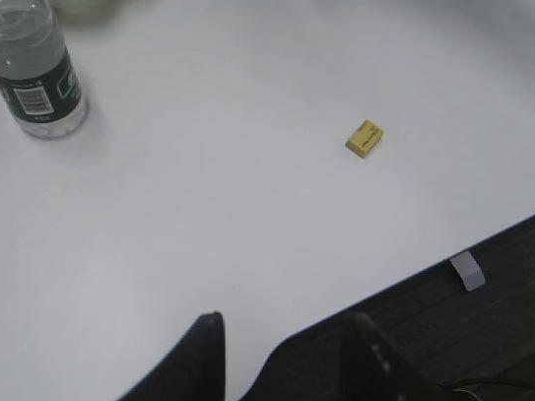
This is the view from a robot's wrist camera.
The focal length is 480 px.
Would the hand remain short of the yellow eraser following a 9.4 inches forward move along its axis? Yes.
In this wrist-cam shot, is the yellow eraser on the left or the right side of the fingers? Right.
